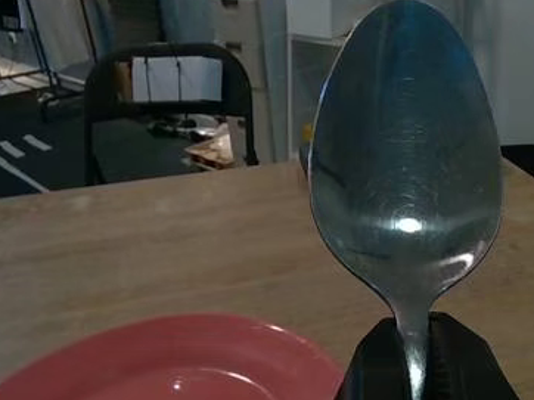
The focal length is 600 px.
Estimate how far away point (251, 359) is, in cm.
35.1
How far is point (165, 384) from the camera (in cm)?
34.5
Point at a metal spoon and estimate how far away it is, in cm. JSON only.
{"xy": [404, 169], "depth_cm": 12.1}
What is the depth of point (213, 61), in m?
1.38
